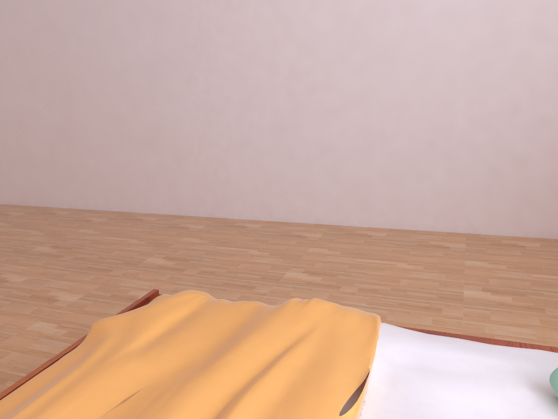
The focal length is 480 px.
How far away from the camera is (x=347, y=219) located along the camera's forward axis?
3.07m

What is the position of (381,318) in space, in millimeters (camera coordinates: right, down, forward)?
(399, 424, 1877)

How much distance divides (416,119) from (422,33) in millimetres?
462

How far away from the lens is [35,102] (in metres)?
3.76

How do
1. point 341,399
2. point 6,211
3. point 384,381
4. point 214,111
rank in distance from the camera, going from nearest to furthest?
point 341,399 < point 384,381 < point 214,111 < point 6,211

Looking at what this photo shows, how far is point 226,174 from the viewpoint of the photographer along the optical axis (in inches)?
130

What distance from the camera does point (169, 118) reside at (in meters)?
3.36

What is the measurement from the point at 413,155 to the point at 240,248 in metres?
1.14

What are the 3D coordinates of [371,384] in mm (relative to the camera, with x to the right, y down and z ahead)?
(193, 362, 1001)

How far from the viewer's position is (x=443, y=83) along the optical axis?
2671 mm

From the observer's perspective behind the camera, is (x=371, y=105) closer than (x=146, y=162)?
Yes

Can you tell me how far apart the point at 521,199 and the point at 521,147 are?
0.96ft

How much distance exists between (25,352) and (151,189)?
6.34ft

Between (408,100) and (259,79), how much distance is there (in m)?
0.94

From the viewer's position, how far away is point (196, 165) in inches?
133

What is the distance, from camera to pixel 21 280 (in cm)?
244

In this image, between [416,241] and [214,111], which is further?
[214,111]

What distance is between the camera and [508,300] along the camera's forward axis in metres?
1.97

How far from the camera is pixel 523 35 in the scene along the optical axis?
8.13 ft

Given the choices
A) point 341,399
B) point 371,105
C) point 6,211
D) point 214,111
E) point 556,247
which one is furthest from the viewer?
point 6,211

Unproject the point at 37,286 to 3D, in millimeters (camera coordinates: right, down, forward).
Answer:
(-1180, 374, 2359)

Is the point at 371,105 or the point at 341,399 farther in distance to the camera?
the point at 371,105

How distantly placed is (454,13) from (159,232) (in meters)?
2.16
